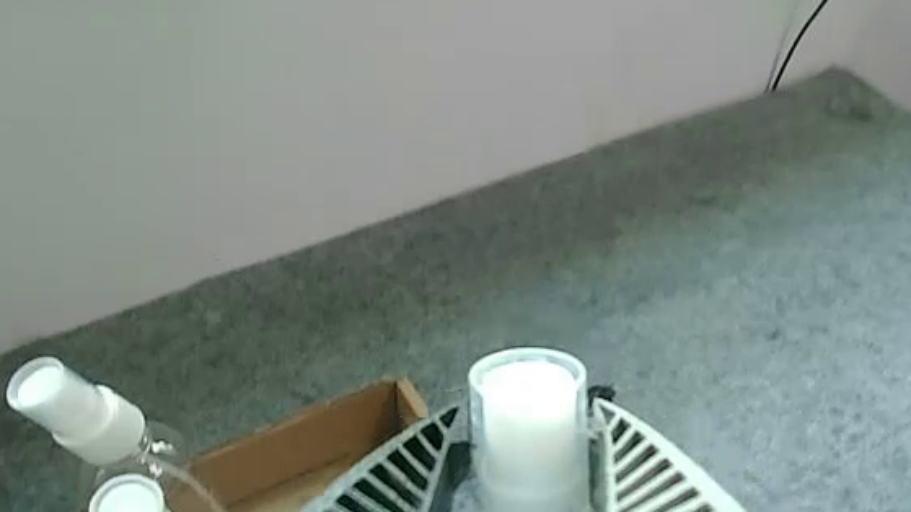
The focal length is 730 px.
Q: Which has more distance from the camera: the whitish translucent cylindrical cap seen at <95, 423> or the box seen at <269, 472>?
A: box
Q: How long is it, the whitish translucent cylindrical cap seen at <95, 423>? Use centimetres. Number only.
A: 4.5
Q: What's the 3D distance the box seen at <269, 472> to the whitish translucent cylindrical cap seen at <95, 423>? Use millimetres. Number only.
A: 125
